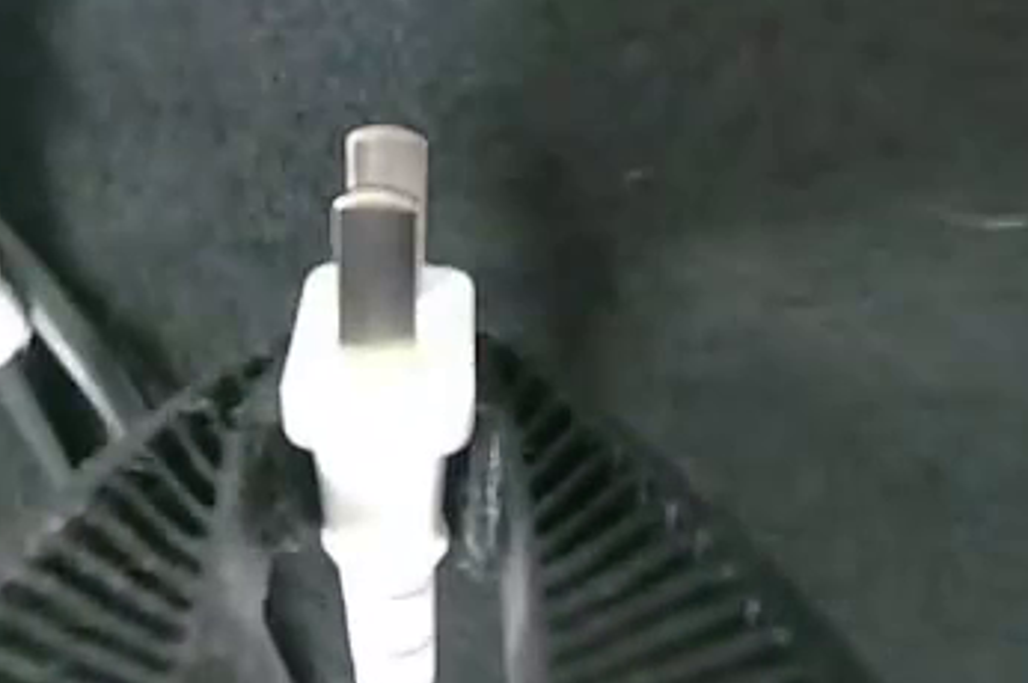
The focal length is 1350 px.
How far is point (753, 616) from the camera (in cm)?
9.4
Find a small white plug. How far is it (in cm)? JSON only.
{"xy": [378, 369], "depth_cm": 11.3}
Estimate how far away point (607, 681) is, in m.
0.09
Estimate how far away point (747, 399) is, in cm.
14.7
